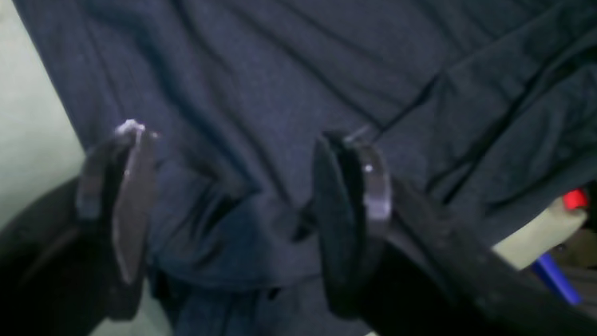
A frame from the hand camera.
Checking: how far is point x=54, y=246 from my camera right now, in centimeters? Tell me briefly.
Along the camera's viewing axis, point x=54, y=246 is 6.8 cm out.
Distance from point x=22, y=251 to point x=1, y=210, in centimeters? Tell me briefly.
A straight line from point x=1, y=210 to point x=22, y=251 would be 12.1 cm long.
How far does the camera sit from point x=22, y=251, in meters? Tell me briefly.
The camera sees point x=22, y=251 at a depth of 0.064 m.
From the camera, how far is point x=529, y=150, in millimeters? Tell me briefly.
Point x=529, y=150 lies at roughly 262 mm from the camera.
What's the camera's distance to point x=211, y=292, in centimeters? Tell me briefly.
The camera sees point x=211, y=292 at a depth of 17.9 cm.
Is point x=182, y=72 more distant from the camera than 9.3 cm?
yes
